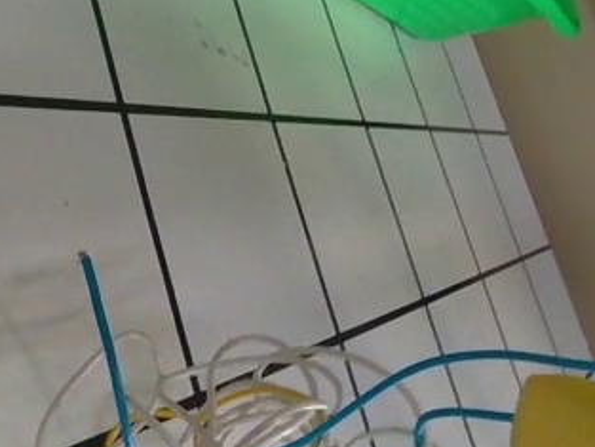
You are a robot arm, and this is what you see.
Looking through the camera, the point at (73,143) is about 23 cm away.
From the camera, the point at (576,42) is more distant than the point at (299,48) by 33 cm.
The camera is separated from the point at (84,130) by 23 cm.
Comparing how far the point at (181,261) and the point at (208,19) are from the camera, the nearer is the point at (181,261).
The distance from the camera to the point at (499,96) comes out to 75 cm.
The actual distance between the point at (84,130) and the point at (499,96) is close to 58 cm.
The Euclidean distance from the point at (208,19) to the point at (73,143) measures 11 cm.
